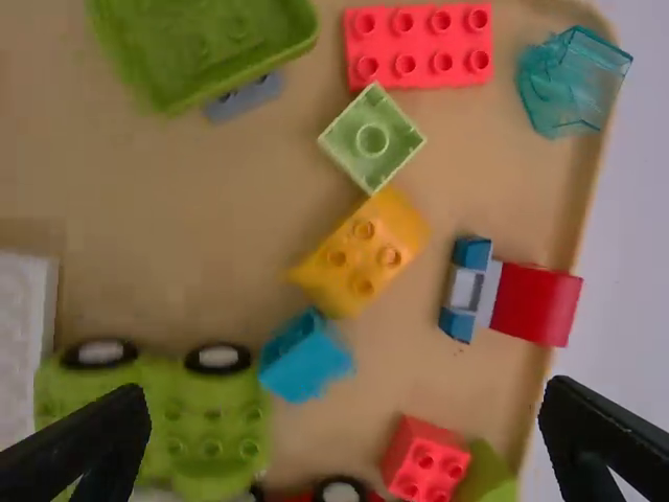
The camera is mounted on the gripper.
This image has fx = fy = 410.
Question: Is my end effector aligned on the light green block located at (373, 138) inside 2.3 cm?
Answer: No

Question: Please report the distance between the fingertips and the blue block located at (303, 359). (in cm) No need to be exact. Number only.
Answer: 8

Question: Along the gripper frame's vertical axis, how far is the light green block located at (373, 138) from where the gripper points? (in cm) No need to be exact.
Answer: up by 4

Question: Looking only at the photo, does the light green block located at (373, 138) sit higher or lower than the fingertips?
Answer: Higher

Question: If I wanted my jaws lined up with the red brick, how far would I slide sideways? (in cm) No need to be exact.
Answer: right by 3

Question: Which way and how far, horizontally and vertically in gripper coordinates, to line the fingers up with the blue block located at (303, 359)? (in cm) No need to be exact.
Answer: left by 2 / down by 4

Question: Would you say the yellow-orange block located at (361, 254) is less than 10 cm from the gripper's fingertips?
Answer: Yes

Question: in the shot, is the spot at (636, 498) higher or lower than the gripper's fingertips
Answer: Lower

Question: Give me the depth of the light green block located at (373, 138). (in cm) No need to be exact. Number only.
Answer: 17

